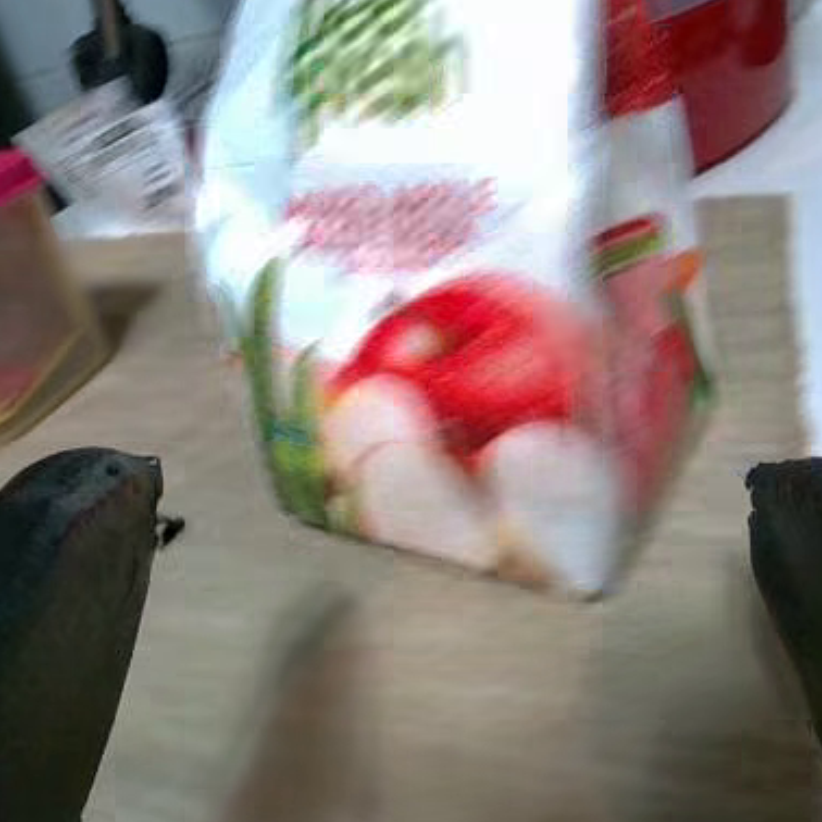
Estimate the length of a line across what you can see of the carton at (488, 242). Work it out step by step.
Actual size ≈ 9.0 cm
Edge pixels: (198, 242), (694, 242)
Size in pixels = 694 - 198 = 496 px
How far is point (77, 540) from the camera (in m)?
0.07
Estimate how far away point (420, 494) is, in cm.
15.2
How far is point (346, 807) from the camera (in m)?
0.12
